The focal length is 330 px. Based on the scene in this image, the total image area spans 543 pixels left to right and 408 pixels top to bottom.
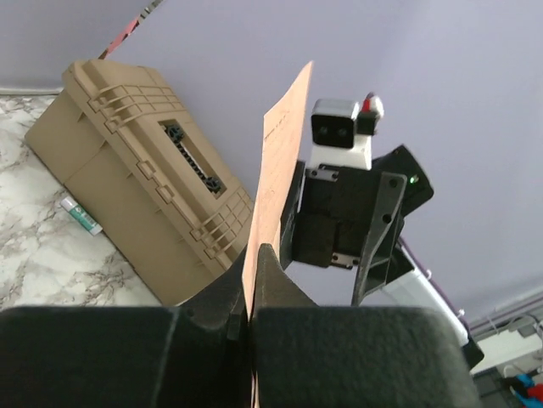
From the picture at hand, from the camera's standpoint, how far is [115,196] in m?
0.586

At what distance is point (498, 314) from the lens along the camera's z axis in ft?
2.616

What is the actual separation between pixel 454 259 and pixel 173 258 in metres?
0.638

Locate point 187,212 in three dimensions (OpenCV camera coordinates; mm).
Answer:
(-145, 7, 559)

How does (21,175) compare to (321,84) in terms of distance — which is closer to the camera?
(21,175)

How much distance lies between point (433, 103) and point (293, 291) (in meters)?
0.715

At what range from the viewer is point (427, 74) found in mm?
667

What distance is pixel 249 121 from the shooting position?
759 millimetres

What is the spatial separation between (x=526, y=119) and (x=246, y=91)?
58.1 centimetres

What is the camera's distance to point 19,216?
20.03 inches

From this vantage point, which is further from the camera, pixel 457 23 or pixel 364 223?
pixel 457 23

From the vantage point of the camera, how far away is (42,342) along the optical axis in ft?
0.103

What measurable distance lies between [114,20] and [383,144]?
0.634 metres

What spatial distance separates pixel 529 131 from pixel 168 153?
0.707m

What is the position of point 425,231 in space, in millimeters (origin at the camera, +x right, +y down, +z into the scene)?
(353, 55, 774)

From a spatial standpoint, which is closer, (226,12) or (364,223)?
(364,223)

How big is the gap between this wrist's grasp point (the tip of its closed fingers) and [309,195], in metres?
0.189

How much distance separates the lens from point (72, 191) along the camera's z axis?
60.4 centimetres

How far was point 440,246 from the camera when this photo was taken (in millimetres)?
780

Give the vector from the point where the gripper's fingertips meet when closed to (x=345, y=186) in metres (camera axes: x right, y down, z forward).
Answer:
(0.074, -0.039, 0.164)

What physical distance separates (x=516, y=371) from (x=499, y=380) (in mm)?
147

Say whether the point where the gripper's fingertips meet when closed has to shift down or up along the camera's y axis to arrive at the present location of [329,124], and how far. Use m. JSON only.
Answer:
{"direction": "up", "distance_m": 0.096}

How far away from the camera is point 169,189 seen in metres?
0.553

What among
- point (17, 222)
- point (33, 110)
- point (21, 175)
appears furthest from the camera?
point (33, 110)

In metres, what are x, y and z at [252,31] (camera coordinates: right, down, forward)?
(-0.046, -0.373, 0.698)

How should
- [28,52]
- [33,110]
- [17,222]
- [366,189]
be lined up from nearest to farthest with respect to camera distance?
[366,189] → [17,222] → [28,52] → [33,110]

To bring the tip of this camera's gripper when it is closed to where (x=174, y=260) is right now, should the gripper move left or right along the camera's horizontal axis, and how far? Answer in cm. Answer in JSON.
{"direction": "left", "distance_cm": 17.6}
